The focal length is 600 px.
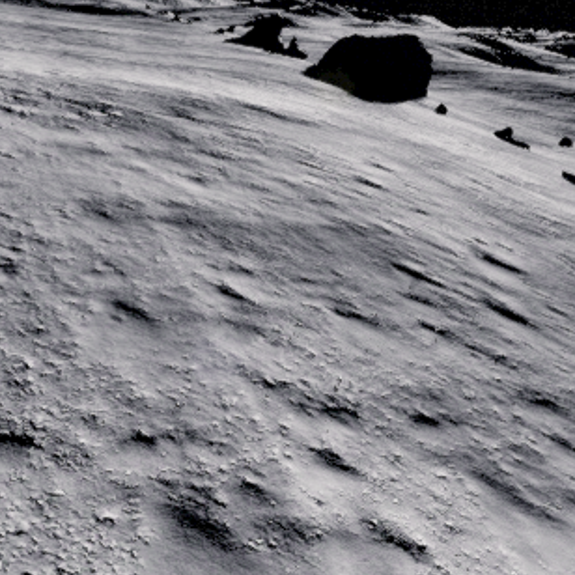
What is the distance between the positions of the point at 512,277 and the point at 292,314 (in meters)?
7.49

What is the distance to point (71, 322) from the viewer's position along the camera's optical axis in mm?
8828

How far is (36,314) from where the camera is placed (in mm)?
8810

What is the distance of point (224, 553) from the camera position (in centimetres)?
603

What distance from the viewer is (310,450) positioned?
760 centimetres

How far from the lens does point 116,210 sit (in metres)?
12.9

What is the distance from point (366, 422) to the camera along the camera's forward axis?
27.9 feet

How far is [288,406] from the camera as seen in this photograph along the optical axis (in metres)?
8.28

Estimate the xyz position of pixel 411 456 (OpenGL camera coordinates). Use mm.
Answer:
(1613, -2132, -8173)

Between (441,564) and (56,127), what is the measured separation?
1695 centimetres

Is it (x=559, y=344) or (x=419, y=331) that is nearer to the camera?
(x=419, y=331)

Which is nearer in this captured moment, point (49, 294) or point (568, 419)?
point (49, 294)

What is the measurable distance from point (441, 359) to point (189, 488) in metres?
5.63

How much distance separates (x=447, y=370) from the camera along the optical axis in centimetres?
1043

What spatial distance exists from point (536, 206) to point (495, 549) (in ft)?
62.2

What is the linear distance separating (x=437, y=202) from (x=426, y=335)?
942 centimetres

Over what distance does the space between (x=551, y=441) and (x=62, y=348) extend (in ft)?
24.0

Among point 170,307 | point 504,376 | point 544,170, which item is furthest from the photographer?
point 544,170

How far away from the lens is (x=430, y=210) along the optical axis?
18796 mm

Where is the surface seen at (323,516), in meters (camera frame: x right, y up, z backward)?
(0.38, -2.35, -6.70)

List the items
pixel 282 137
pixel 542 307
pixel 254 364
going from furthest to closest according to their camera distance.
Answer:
1. pixel 282 137
2. pixel 542 307
3. pixel 254 364

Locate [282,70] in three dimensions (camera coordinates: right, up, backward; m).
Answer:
(-0.47, 21.94, -57.40)
